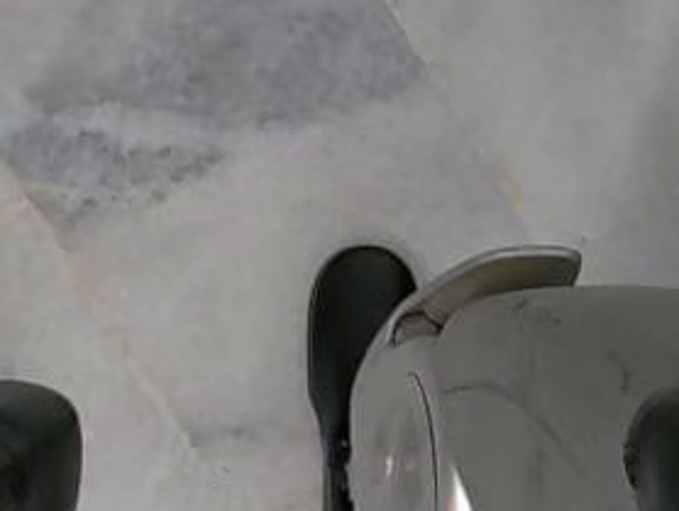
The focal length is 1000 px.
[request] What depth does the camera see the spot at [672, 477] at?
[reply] 9.8 cm.
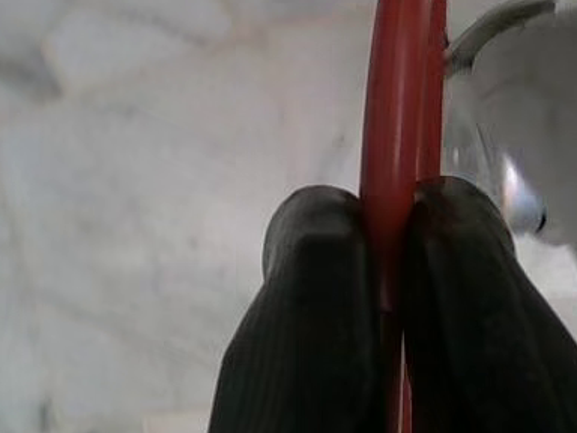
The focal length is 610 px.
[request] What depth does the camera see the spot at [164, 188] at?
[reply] 66.8 cm.
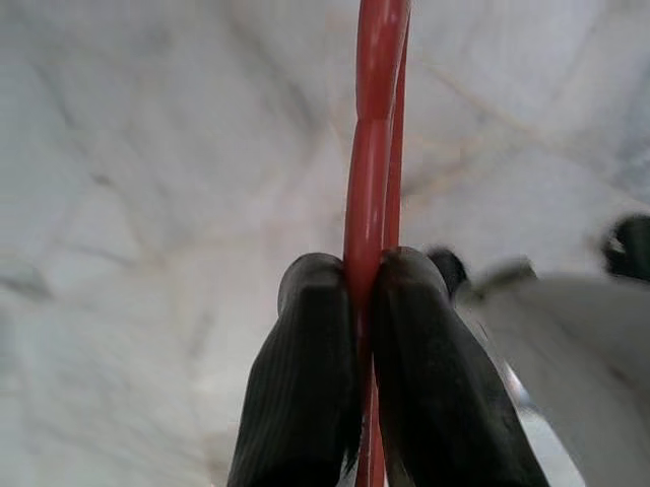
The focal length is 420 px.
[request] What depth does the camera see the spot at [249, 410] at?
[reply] 6.2 cm.
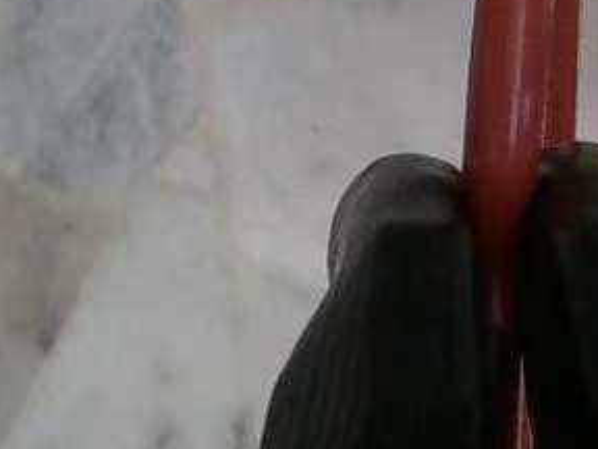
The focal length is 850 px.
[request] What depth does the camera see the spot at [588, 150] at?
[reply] 8.4 cm.
